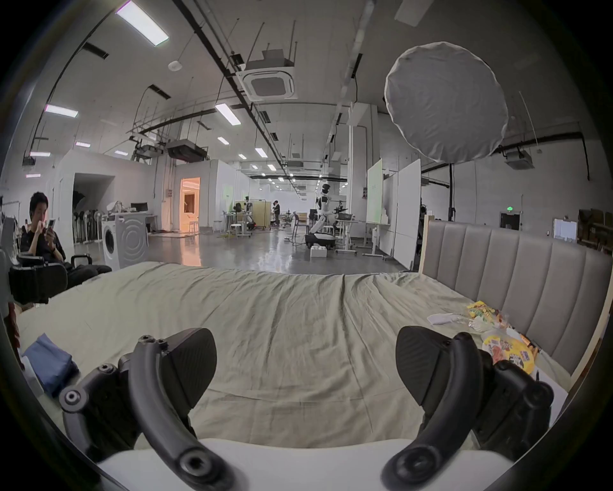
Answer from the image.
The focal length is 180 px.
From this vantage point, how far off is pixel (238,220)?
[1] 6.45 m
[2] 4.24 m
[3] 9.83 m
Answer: [1]
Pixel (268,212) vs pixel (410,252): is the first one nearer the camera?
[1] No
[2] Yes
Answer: [1]
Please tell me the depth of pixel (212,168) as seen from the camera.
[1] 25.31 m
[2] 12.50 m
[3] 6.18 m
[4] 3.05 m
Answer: [3]
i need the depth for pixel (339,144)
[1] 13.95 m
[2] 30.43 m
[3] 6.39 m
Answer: [3]
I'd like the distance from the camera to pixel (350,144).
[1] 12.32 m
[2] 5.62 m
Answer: [2]
